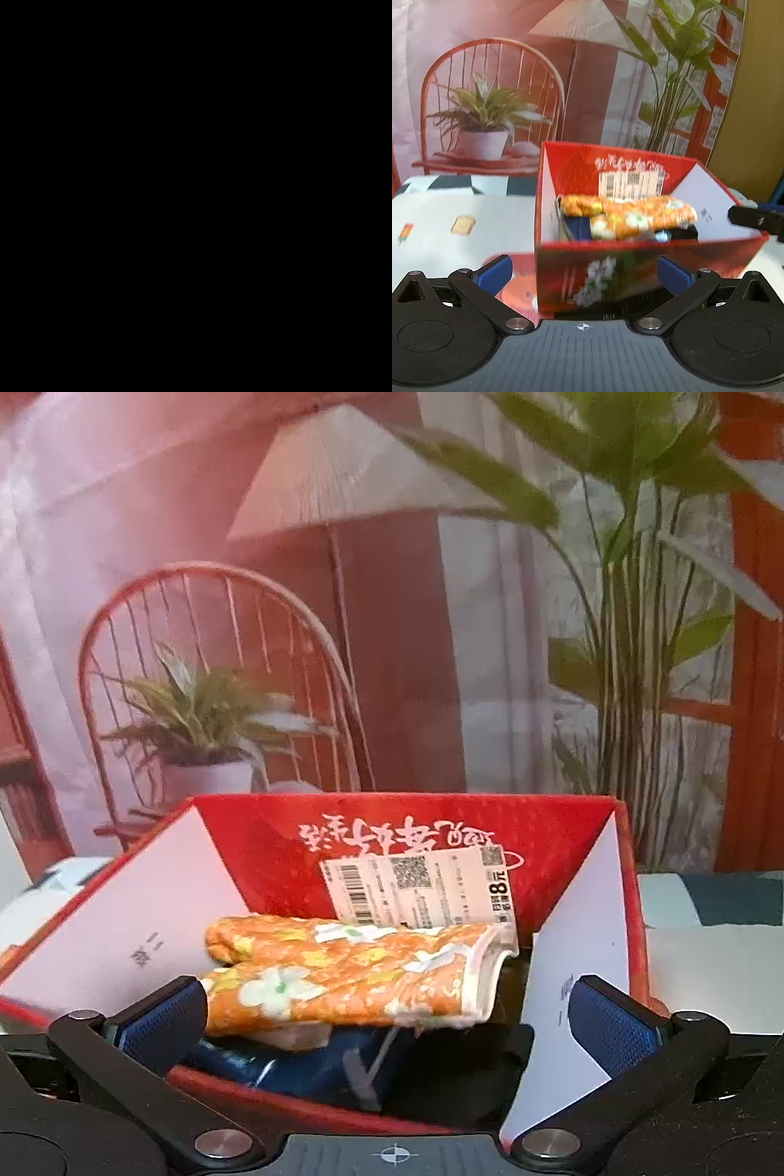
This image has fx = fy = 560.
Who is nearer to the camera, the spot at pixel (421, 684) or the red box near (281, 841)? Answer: red box near (281, 841)
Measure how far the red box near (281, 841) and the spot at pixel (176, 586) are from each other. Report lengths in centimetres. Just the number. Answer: 37.8
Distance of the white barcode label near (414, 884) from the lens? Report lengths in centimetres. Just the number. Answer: 37.1
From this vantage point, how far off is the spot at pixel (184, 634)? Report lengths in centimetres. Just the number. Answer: 61.3
